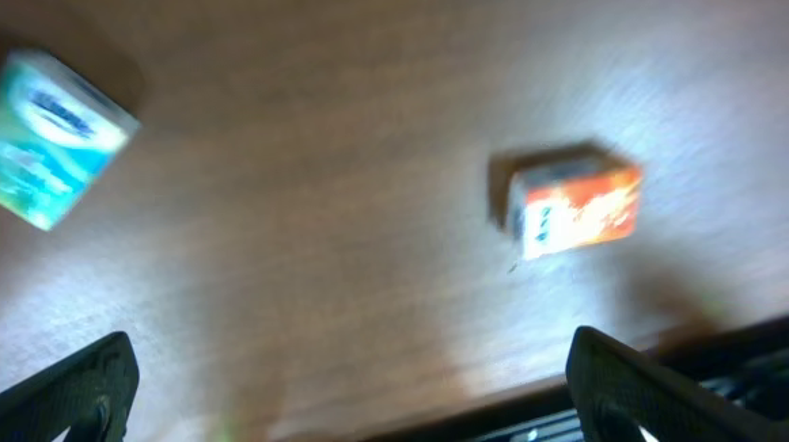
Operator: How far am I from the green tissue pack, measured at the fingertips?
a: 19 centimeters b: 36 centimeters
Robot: a: 19 centimeters
